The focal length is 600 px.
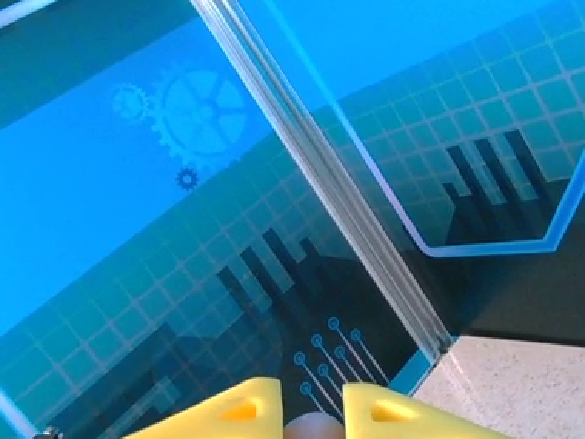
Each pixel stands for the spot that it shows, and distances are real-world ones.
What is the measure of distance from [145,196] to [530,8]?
49.6cm

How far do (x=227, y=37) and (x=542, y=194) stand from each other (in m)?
0.463

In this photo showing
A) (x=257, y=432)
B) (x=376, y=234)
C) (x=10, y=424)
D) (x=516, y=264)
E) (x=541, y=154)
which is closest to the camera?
(x=257, y=432)

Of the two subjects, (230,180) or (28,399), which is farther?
(230,180)

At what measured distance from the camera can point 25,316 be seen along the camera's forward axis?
69.2cm

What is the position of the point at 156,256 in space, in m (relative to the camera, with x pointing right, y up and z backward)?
(-0.172, -0.046, -0.772)

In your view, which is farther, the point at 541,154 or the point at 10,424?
the point at 10,424

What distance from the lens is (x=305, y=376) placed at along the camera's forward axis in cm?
86.3

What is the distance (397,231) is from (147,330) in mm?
378

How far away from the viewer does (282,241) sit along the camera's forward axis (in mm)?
862

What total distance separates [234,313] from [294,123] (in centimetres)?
27.8

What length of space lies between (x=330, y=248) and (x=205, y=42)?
34.5cm

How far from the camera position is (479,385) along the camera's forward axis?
2.592ft

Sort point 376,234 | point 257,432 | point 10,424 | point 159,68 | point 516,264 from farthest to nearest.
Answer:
1. point 376,234
2. point 159,68
3. point 516,264
4. point 10,424
5. point 257,432

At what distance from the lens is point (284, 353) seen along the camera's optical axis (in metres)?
0.849

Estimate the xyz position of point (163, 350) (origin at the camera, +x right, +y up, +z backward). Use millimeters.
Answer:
(-160, -163, -766)

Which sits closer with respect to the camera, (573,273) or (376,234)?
(573,273)

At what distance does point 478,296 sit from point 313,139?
0.321 m

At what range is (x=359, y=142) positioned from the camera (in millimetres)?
825

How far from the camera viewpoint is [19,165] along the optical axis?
2.298 ft

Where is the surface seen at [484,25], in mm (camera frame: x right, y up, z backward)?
(187, 190, -575)

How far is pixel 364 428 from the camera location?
0.246ft

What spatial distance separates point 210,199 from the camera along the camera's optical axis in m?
0.813
